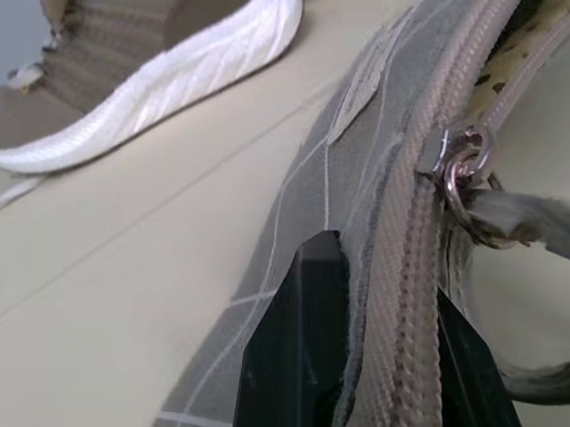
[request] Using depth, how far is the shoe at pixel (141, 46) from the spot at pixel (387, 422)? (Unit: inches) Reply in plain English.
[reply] The distance separating the shoe at pixel (141, 46) and the spot at pixel (387, 422) is roughly 12.2 inches.
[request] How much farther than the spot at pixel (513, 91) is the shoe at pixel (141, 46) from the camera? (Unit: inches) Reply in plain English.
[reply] The camera's distance to the shoe at pixel (141, 46) is greater than its distance to the spot at pixel (513, 91) by 9.0 inches.
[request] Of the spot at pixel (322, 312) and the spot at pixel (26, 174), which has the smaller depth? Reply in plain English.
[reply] From the camera's viewpoint, the closer of the spot at pixel (322, 312) and the spot at pixel (26, 174) is the spot at pixel (322, 312).
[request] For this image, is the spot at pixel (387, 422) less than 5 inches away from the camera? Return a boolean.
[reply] true
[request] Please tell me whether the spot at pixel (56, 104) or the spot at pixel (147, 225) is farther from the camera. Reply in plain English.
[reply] Of the spot at pixel (56, 104) and the spot at pixel (147, 225), the one with the larger depth is the spot at pixel (56, 104).
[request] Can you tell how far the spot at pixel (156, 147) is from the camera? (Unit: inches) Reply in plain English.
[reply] Looking through the camera, the spot at pixel (156, 147) is about 12.5 inches away.
